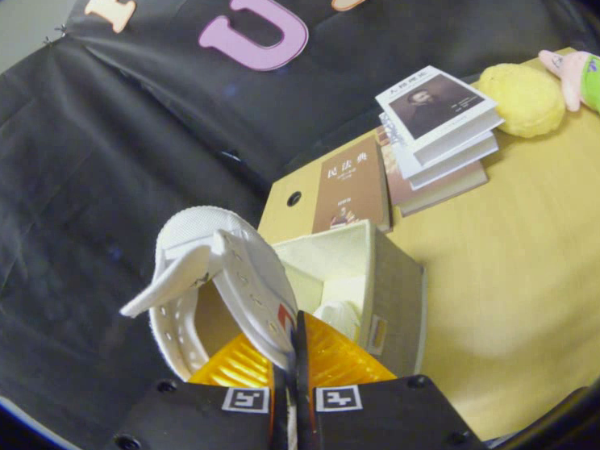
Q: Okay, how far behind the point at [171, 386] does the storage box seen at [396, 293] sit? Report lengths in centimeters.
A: 20.4
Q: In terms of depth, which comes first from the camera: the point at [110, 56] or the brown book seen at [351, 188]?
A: brown book seen at [351, 188]
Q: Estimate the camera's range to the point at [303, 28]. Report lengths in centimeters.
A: 57.7
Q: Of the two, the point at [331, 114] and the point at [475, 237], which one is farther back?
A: point at [331, 114]
